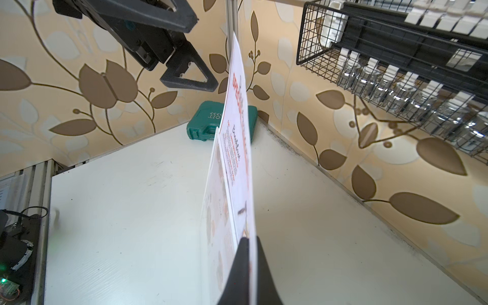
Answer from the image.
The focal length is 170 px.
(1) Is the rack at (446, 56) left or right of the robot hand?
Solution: right
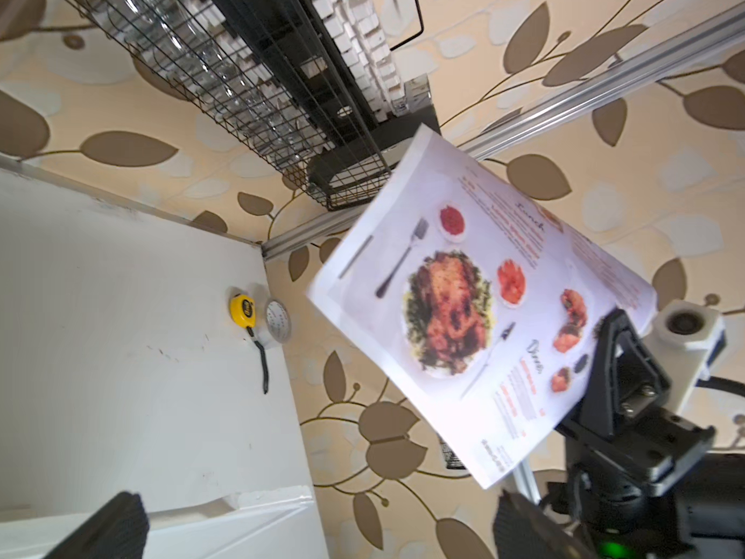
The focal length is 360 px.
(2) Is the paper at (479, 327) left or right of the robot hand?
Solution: right
